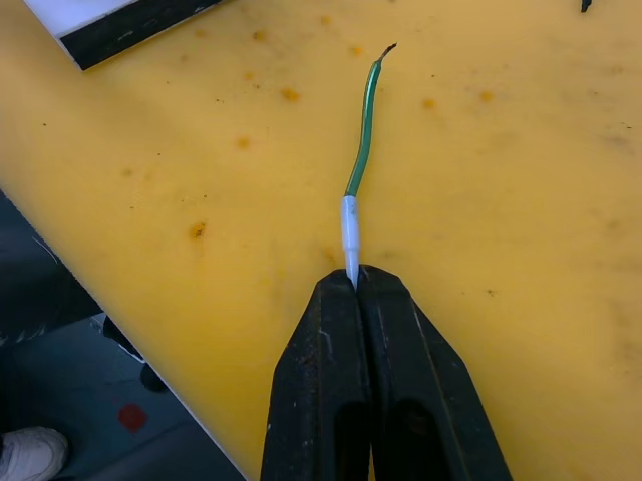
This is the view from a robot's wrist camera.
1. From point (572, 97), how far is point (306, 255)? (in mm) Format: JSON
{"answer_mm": 108}
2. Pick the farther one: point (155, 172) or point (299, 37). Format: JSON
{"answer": "point (299, 37)"}
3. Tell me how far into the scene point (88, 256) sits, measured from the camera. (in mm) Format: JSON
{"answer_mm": 106}
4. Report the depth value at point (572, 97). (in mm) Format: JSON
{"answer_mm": 133}
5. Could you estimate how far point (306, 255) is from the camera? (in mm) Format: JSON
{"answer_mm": 106}
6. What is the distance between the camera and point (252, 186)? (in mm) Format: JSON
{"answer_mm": 115}
